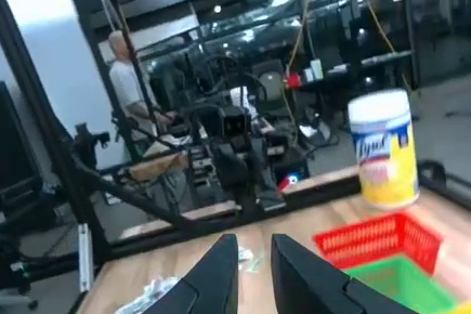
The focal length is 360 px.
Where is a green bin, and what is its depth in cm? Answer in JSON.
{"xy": [392, 275], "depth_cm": 45.4}
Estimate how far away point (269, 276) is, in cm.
59.3
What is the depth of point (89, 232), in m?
0.804
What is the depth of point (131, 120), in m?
2.659
